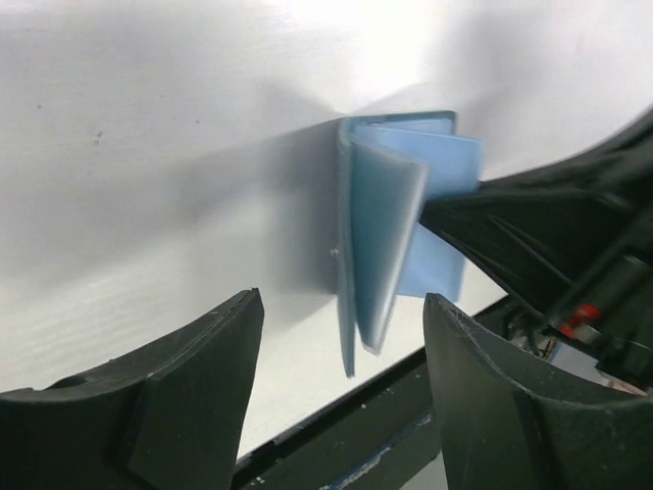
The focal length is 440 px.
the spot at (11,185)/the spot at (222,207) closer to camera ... The spot at (11,185).
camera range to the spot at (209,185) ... 19.4 centimetres.
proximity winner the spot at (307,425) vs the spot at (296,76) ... The spot at (296,76).
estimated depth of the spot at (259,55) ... 18.7 centimetres.
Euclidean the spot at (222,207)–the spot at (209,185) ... 1.2 centimetres.
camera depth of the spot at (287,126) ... 20.7 centimetres.
